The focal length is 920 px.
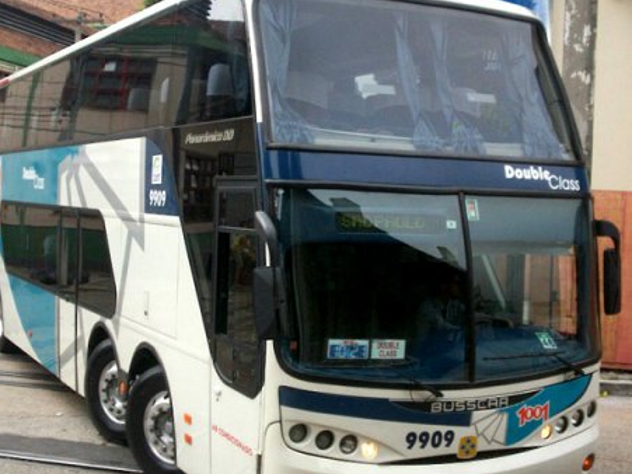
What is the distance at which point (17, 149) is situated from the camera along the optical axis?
10.9 meters

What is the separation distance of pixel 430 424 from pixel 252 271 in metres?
1.26

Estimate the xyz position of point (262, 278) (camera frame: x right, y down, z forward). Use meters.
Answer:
(-0.27, 0.21, 4.60)

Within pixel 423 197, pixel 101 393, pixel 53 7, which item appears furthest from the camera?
pixel 53 7

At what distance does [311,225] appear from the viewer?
16.0ft

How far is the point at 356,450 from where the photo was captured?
4844 millimetres

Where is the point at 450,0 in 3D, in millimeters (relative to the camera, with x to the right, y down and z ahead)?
(853, -1497, 5927)

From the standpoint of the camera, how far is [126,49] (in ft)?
25.2

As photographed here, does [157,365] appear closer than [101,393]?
Yes

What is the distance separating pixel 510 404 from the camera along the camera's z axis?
517 centimetres

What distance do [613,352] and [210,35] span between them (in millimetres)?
7118

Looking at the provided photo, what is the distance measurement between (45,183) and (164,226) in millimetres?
3659

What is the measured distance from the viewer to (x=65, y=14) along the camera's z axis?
54394 mm

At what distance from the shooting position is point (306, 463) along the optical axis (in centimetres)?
476

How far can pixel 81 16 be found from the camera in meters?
33.3

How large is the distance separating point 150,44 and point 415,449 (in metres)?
3.87

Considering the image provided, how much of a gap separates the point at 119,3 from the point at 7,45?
25.4 metres

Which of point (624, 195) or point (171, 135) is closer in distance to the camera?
point (171, 135)

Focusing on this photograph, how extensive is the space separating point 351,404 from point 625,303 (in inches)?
278

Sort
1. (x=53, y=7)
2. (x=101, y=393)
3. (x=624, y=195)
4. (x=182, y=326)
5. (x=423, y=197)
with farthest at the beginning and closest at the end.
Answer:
(x=53, y=7) → (x=624, y=195) → (x=101, y=393) → (x=182, y=326) → (x=423, y=197)

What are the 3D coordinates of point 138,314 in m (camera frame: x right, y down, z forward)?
(-1.35, 0.59, 6.97)

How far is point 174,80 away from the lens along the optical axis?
6.57 metres

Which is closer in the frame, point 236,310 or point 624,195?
point 236,310
